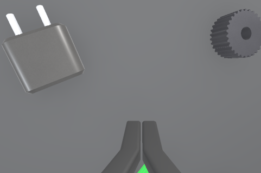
- Gripper-to-gear at x=231, y=36 alignment offset, please. Give it in centimetres. Reply in plain English.
- You'd go 7.7 centimetres right and 5.0 centimetres up.
- Give the up/down error between the gripper's forward axis and the plug at x=42, y=54, measured in the wrist camera view. Give it in centimetres. Reply in plain English.
- Nudge it 4.8 centimetres up.
- Distance from the jaw tips to the plug at x=42, y=54 along the approach axis in centimetres? Reply in plain English.
- Around 1.3 centimetres to go.
- Camera view: the plug at x=42, y=54 left or right of the gripper? Reply in plain English.
- Hmm, left.
